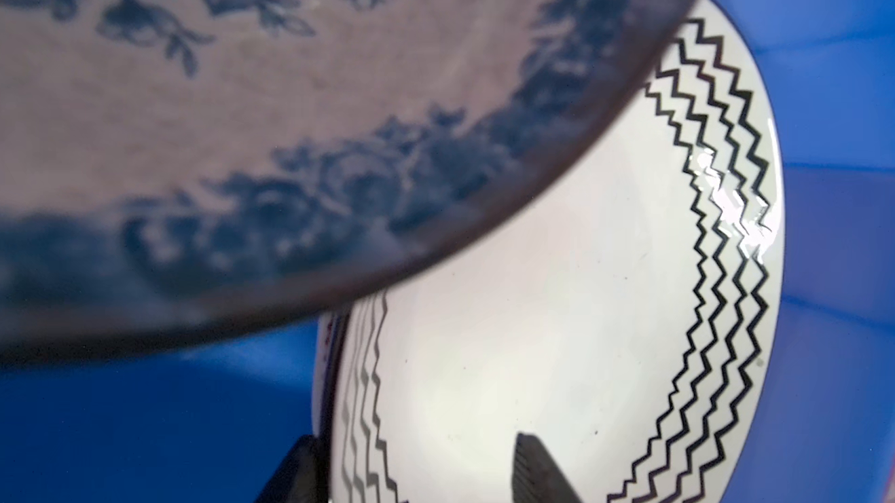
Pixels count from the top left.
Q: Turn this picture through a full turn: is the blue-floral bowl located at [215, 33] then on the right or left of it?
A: left
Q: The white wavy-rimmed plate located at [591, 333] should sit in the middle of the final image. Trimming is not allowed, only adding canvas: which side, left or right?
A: right
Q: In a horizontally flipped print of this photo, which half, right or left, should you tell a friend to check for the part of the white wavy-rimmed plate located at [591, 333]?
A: left
